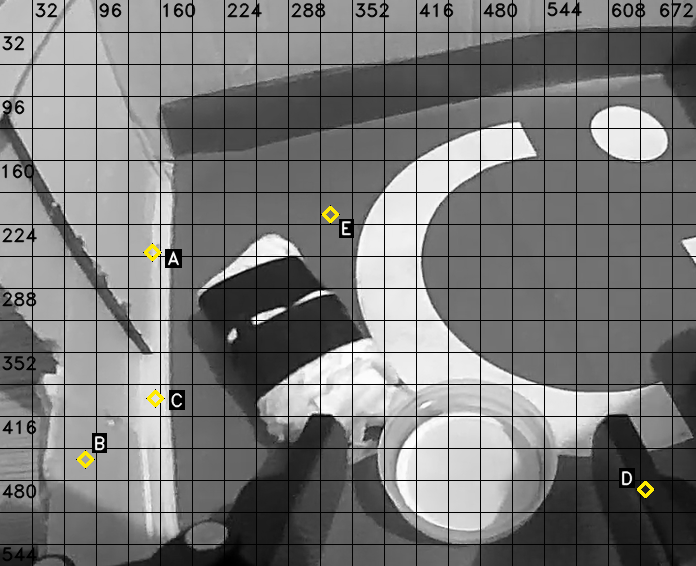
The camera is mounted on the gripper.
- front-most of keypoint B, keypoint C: keypoint B
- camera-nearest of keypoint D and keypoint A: keypoint D
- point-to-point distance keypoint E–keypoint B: 112 millimeters
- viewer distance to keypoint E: 190 millimeters
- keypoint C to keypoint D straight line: 129 millimeters
